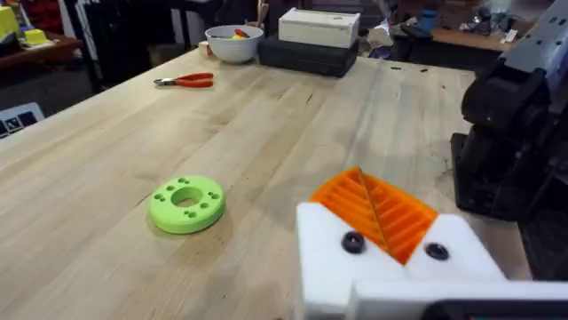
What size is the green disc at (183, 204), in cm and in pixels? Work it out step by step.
Actual span ≈ 8.6 cm
Opposite edges: (150, 204), (224, 204)
Span in pixels = 224 - 150 = 74 px
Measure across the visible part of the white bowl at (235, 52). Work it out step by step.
Actual span ≈ 12.5 cm
Opposite edges: (209, 44), (257, 44)
Span in pixels = 257 - 209 = 48 px
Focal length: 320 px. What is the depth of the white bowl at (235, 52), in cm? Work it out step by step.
Distance from the camera = focal length * actual span / span in pixels = 320 * 12.5 / 48 = 83.3 cm
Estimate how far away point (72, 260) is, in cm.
34.1
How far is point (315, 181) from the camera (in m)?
0.456
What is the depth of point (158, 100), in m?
0.668
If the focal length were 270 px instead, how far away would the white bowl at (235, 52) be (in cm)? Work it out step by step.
Distance from the camera = focal length * actual span / span in pixels = 270 * 12.5 / 48 = 70.3 cm
